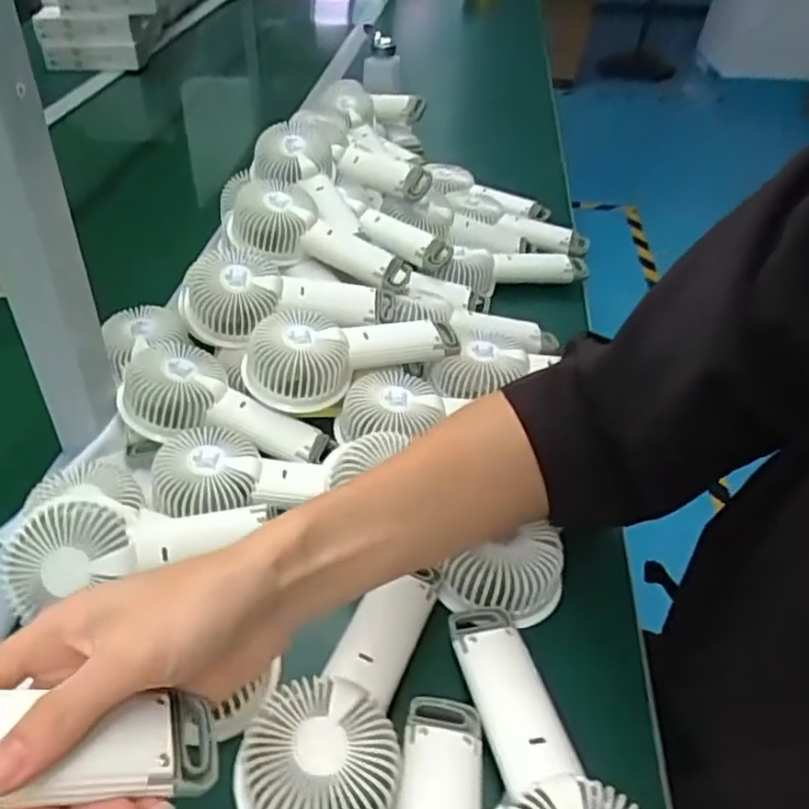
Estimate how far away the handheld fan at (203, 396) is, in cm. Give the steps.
Opposite edges: (117, 408), (329, 437)
Real size ≈ 17.3 cm
Size in pixels = sqrt((329 - 117)^2 + (437 - 408)^2) = 214 px
Focal length ≈ 660 px
Distance from the camera = focal length * real size / size in pixels = 660 * 17.3 / 214 = 53.4 cm
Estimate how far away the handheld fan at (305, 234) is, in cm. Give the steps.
Opposite edges: (233, 202), (410, 276)
Real size ≈ 18.6 cm
Size in pixels = sqrt((410 - 233)^2 + (276 - 202)^2) = 192 px
Distance from the camera = focal length * real size / size in pixels = 660 * 18.6 / 192 = 63.9 cm
